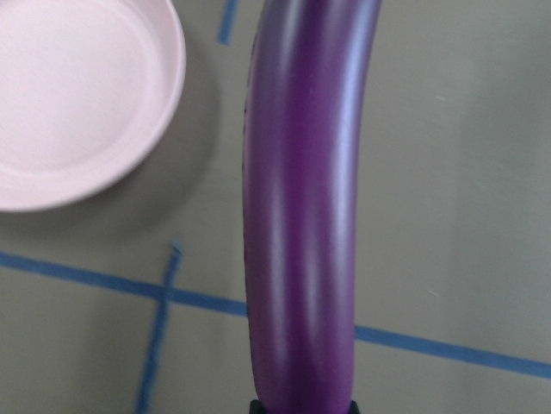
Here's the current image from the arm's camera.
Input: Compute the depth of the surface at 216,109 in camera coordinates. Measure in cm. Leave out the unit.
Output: 32.3
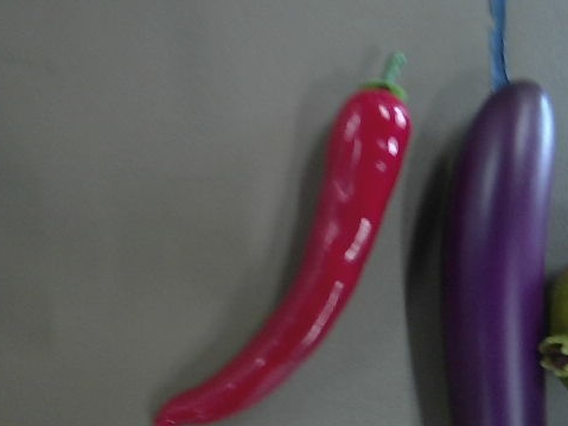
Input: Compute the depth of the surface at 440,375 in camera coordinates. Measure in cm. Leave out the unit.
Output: 25.6
